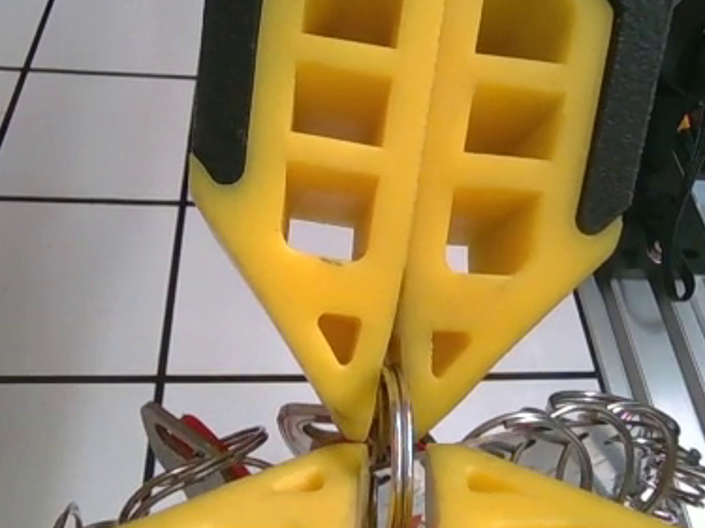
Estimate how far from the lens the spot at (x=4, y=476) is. Approximately 29.8cm.
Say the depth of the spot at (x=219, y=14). Approximately 7.9cm.
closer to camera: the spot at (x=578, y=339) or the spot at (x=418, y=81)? The spot at (x=418, y=81).
